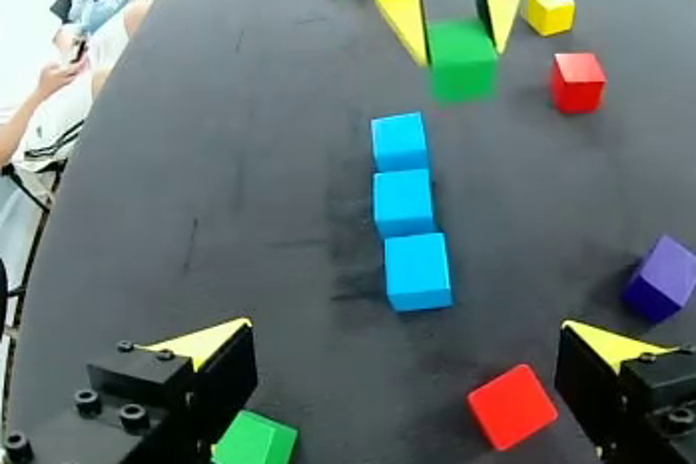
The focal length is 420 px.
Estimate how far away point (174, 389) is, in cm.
6.1
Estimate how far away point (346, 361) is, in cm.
20.4
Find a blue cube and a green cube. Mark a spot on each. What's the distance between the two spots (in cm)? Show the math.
Blue cube: pixel (417, 279), depth: about 19.5 cm
Green cube: pixel (461, 50), depth: about 18.9 cm
Gap across the image: about 11.0 cm
Depth gap = 19.5 - 18.9 = 0.6 cm
Straight-line distance = sqrt(gap across the image^2 + depth gap^2) = sqrt(11.0^2 + 0.6^2) = 11.0 cm
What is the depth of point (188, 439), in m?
0.06
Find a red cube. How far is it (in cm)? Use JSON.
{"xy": [577, 80], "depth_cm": 25.8}
